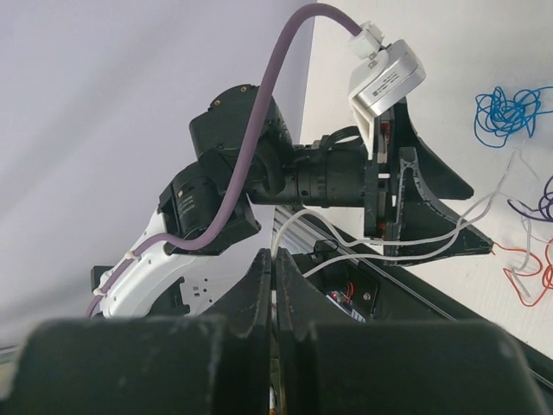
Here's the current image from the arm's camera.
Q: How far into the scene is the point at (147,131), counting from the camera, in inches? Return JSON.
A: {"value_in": 28.1}
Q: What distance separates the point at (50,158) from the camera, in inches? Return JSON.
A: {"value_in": 25.3}
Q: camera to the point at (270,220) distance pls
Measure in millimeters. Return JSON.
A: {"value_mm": 955}
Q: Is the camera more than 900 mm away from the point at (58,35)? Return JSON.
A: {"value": false}
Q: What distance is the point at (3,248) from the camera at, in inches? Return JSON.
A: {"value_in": 25.9}
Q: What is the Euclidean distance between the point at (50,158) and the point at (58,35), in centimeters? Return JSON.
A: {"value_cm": 22.1}
